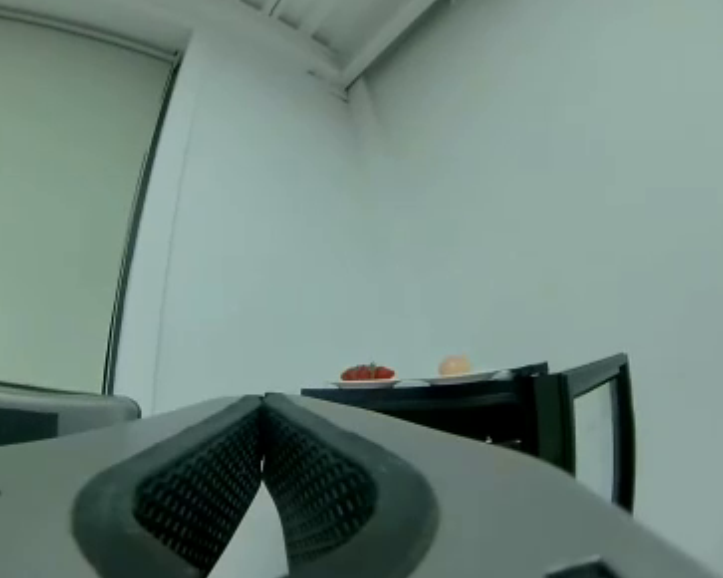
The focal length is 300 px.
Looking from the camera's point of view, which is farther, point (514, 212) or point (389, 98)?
point (389, 98)

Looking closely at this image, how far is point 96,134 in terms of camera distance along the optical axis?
78.7cm

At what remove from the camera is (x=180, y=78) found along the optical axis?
877mm

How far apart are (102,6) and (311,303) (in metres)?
1.729

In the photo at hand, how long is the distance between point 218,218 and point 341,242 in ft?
1.783

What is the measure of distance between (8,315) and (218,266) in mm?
710

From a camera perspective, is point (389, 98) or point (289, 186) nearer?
point (289, 186)

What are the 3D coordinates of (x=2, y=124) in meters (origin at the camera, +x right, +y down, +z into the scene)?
(-1.287, -0.593, 0.497)

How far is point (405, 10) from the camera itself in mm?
1247

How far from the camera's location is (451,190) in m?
1.244

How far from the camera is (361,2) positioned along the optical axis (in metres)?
1.303

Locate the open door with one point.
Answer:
(602, 427)

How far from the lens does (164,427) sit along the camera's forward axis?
0.068 metres

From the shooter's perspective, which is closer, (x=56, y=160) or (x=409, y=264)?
(x=56, y=160)

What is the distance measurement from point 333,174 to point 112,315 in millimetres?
1114

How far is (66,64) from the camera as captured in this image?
68.5 centimetres

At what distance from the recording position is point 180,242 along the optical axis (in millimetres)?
772

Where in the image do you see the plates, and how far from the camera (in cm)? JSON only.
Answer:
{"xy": [373, 383], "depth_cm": 49.9}

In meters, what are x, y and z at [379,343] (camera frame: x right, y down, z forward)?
(0.076, 0.224, 1.272)
